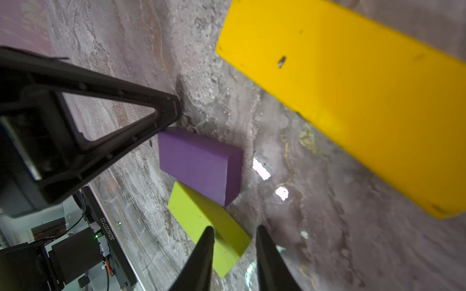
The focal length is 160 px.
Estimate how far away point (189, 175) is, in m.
0.100
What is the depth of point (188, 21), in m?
0.095
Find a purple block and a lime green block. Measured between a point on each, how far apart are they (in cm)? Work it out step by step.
Purple block: pixel (204, 162), depth ~ 8.9 cm
Lime green block: pixel (195, 210), depth ~ 10.4 cm
Difference in the image plane ~ 3.2 cm
Depth difference = 10.4 - 8.9 = 1.5 cm
Straight-line distance = sqrt(difference in the image plane**2 + depth difference**2) = sqrt(3.2**2 + 1.5**2) = 3.5 cm
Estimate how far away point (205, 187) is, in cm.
9.3
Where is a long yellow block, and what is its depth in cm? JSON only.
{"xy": [377, 89], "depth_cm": 4.4}
